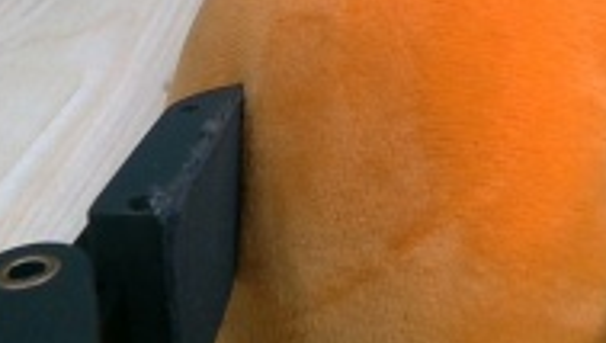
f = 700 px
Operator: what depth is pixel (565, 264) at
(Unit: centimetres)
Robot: 7.8cm
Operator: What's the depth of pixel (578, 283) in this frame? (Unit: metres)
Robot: 0.078m
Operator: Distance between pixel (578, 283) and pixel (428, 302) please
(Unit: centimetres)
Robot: 1.7cm
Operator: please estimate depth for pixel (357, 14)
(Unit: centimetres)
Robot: 8.5cm
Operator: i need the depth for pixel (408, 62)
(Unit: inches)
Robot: 3.2in
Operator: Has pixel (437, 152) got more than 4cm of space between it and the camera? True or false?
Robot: true
